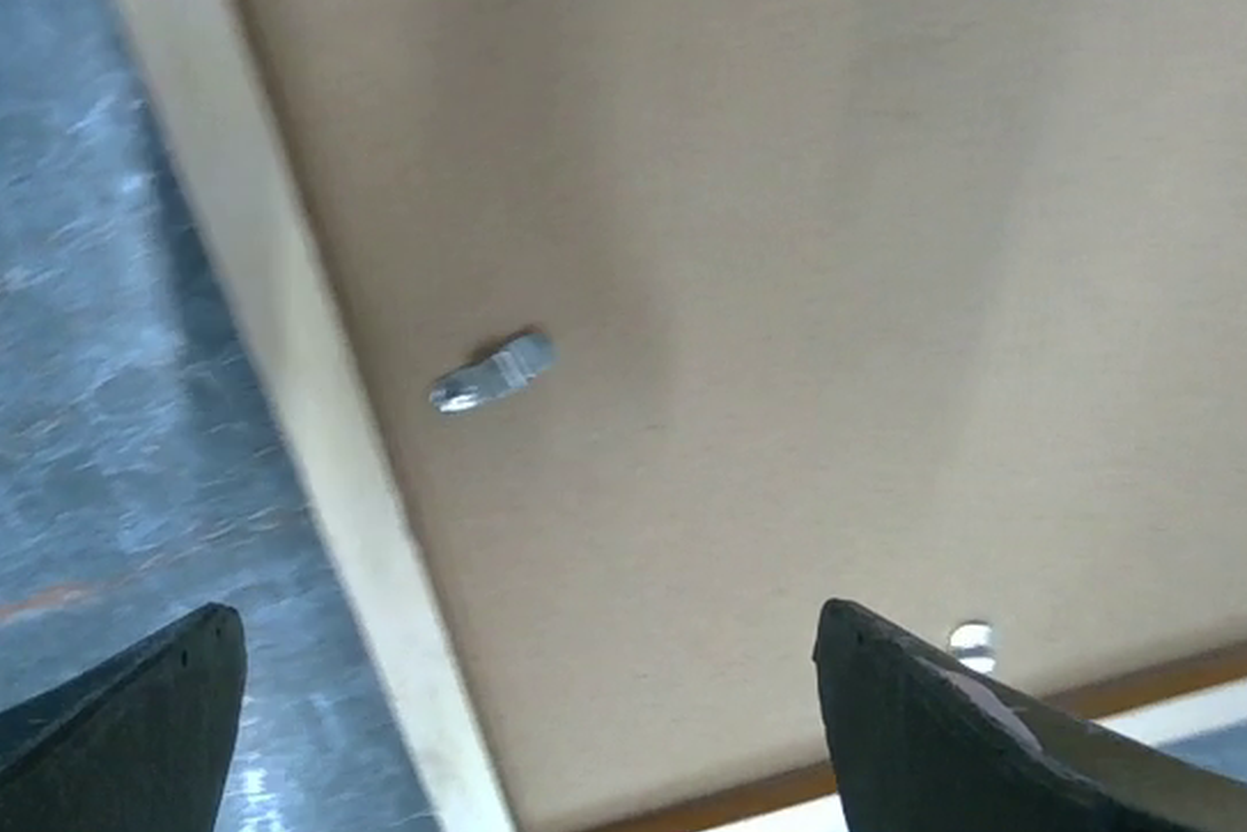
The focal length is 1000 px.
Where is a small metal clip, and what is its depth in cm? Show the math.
Pixel: (485, 382)
Opposite edges: (437, 407), (551, 344)
Size in the image = sqrt((551 - 437)^2 + (407 - 344)^2) = 130 px
Real size: about 2.3 cm
Depth = focal length * real size / size in the image = 1000 * 2.3 / 130 = 17.7 cm
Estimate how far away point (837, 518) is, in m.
0.20
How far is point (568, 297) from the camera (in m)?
0.17
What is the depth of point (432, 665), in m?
0.20
